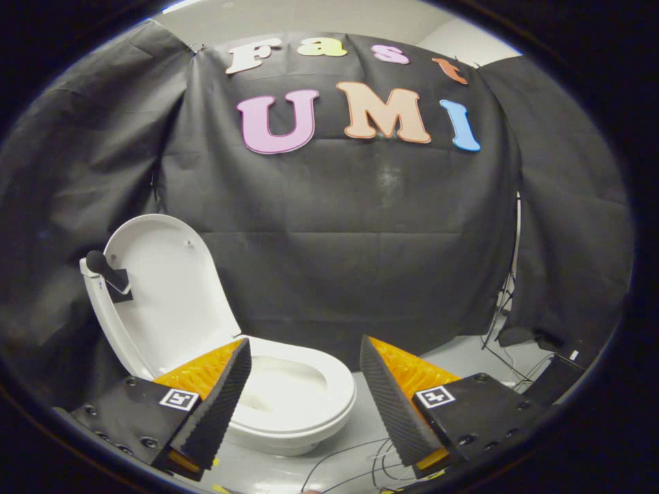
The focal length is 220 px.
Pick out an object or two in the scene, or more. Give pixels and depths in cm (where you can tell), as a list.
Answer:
- toilet bowl (305, 405)
- toilet lid (167, 295): 43.2 cm

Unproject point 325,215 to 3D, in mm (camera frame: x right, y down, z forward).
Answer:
(-11, -121, 734)

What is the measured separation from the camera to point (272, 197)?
2.382ft

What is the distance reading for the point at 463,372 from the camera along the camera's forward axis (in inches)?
26.60

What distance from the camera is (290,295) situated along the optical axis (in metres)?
0.769

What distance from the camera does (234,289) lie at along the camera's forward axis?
0.767m

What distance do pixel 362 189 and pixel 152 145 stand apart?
814 millimetres

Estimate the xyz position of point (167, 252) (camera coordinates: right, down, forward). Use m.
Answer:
(-0.392, 0.010, 0.445)

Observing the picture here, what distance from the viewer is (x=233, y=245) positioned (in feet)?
2.454

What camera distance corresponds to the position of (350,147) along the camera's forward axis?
696mm

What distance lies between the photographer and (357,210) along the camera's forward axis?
2.407ft

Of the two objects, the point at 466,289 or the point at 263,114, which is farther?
the point at 466,289

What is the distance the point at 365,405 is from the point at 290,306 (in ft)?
1.667

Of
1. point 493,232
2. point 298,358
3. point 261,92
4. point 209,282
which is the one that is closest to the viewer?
point 298,358

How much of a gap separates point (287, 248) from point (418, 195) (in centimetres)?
50.2

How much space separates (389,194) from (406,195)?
63 mm

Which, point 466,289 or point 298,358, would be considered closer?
point 298,358

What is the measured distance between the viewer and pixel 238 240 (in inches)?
29.34
